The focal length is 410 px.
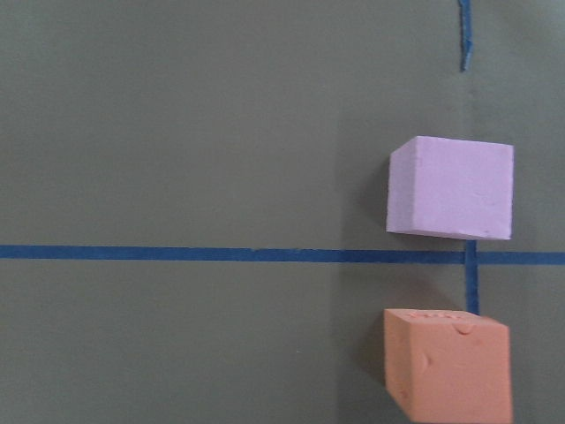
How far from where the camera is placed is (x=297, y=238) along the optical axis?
12.18 inches

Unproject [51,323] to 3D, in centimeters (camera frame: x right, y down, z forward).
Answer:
(-17.0, 8.1, 30.1)

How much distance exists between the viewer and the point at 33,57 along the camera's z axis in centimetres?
30.9

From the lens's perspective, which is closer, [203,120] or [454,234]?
[454,234]

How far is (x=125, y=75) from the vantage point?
1.019ft

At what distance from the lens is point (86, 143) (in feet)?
1.009

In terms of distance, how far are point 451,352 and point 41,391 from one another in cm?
28.7

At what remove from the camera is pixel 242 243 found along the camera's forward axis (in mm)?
308

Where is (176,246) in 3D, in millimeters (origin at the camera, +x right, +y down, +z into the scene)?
(-80, 24, 306)

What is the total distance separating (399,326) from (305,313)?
69mm

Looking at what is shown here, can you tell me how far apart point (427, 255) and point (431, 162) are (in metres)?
0.087

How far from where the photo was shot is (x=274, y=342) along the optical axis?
30.5cm

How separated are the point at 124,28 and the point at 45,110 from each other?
0.282ft

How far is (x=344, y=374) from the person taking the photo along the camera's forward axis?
30.5 cm

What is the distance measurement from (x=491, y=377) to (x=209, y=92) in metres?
0.271

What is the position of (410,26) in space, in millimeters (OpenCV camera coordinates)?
(100, -146, 320)

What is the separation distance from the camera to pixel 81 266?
0.996 feet

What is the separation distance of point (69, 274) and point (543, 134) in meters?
0.377

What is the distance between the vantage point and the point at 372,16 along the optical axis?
31.9 centimetres

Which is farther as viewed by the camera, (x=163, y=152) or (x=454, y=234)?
(x=163, y=152)
